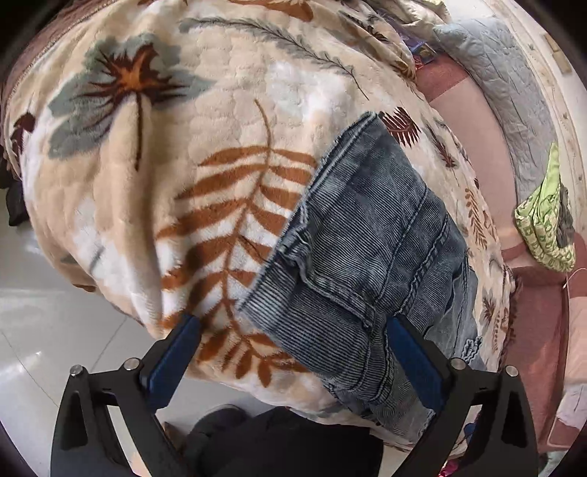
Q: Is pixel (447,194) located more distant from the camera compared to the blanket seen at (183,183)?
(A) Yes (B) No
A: A
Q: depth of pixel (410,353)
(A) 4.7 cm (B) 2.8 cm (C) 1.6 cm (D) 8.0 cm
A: D
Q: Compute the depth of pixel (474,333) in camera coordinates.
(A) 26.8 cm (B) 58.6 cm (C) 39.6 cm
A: A
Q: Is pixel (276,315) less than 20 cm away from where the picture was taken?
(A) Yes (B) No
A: A
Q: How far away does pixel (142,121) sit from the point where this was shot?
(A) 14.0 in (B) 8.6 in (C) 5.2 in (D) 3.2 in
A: D
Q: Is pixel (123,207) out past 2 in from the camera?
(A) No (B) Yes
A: B
